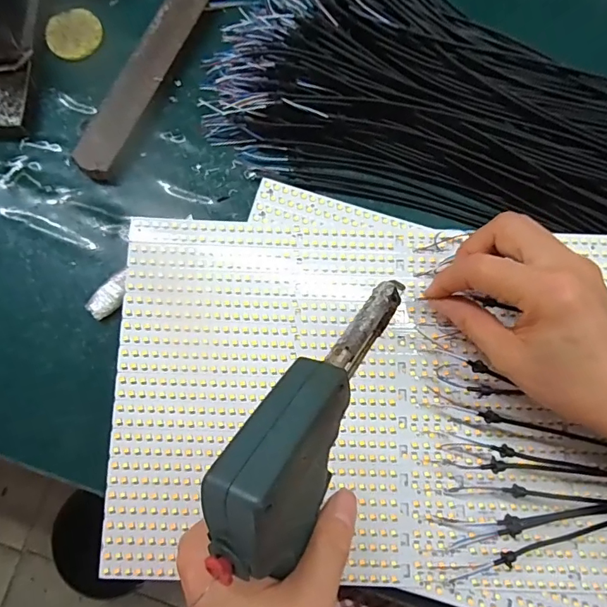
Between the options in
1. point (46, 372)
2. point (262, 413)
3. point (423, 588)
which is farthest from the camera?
point (46, 372)

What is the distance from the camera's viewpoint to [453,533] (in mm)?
288

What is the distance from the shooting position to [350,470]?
0.292 m

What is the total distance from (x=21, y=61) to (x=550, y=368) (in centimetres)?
45.4

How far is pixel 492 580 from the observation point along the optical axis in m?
0.283

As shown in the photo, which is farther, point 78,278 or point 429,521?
point 78,278

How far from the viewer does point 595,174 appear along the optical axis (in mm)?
360

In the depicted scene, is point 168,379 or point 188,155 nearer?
point 168,379

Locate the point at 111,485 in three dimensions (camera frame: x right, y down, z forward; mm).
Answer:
(-122, 116, 277)

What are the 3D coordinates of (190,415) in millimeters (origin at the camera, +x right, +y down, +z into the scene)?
(-75, 74, 292)

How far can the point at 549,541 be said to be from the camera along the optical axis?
290 mm

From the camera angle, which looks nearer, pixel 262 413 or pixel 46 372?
pixel 262 413

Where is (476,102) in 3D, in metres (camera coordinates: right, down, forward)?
(0.127, -0.149, 0.355)

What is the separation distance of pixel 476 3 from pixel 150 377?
435mm

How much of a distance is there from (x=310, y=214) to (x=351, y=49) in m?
0.127

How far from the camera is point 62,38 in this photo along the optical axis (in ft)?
1.294

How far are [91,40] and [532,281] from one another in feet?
1.312

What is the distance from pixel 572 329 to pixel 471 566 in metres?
0.162

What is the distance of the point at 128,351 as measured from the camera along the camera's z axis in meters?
0.295

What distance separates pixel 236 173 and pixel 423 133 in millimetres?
151

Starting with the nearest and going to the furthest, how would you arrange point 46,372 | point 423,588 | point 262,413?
point 262,413
point 423,588
point 46,372

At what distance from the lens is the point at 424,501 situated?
0.956ft

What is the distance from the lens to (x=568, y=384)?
24.6 cm
